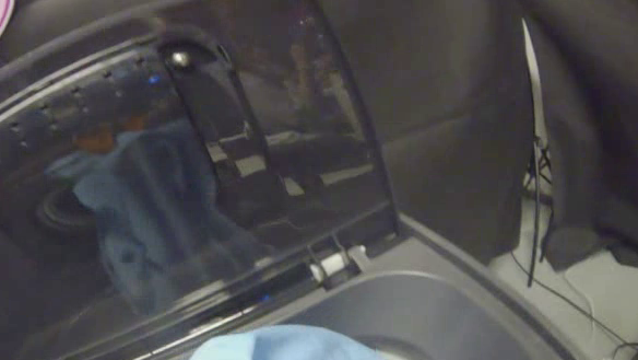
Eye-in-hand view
Is the distance from the camera to the surface at (416,278) smaller than the distance from the camera to the surface at (488,167)?
=> Yes.
Is the distance from the camera to the surface at (414,151) smaller than the distance from the camera to the surface at (493,118)?
=> Yes.
Is the distance from the camera to the surface at (474,32) smaller than the distance from the camera to the surface at (482,158)?
=> Yes.
